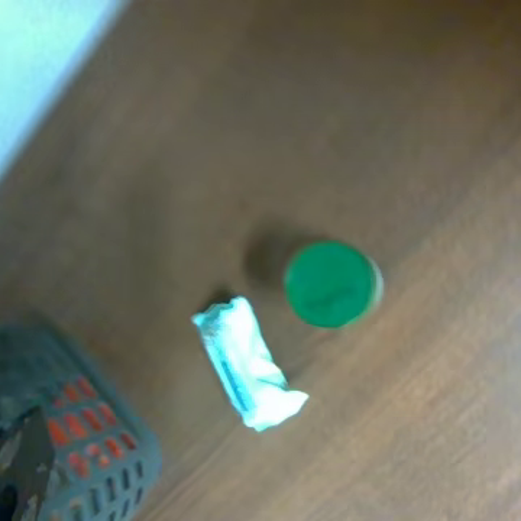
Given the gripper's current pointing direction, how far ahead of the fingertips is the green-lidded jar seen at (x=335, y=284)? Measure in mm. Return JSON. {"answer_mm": 243}
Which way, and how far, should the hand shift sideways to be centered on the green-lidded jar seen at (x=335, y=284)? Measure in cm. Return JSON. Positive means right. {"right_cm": 2.7}
